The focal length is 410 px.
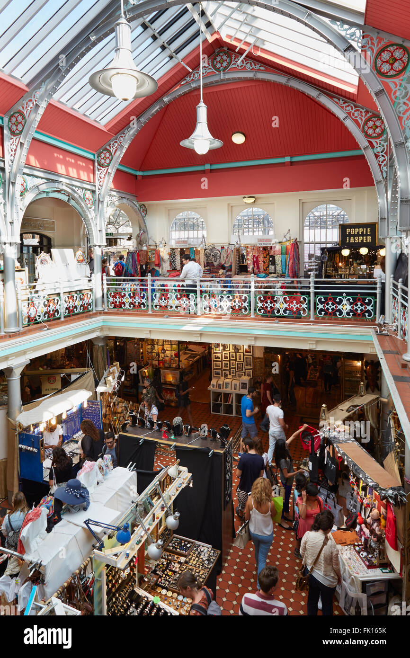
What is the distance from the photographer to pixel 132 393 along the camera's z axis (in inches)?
555

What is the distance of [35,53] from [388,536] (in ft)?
31.4

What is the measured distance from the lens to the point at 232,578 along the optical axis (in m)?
5.81

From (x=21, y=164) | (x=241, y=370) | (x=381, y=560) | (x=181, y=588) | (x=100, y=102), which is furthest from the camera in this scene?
(x=241, y=370)

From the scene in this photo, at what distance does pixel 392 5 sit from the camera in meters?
4.83

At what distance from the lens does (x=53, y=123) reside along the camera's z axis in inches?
367

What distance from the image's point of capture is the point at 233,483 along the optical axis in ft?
28.4

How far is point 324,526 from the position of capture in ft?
14.1

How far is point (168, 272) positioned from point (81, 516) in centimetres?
1060

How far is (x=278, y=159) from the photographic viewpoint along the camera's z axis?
12.5 m

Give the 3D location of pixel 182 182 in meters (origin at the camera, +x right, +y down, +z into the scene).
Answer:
(-0.75, -4.92, 13.66)

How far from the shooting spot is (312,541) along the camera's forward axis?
4363mm

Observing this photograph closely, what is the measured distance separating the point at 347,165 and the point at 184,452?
32.1 ft

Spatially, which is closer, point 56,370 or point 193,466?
point 193,466

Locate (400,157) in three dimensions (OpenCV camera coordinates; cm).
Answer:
(274, -241, 571)

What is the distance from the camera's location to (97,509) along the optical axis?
183 inches

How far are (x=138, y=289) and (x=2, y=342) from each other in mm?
4137

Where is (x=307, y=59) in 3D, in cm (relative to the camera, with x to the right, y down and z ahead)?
(232, -614, 927)

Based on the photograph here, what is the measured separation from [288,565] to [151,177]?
479 inches

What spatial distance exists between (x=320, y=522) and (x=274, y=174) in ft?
35.4

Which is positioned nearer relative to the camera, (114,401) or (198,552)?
(198,552)

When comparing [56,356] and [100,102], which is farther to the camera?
[56,356]

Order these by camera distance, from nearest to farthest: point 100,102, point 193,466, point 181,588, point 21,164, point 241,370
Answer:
1. point 181,588
2. point 193,466
3. point 21,164
4. point 100,102
5. point 241,370
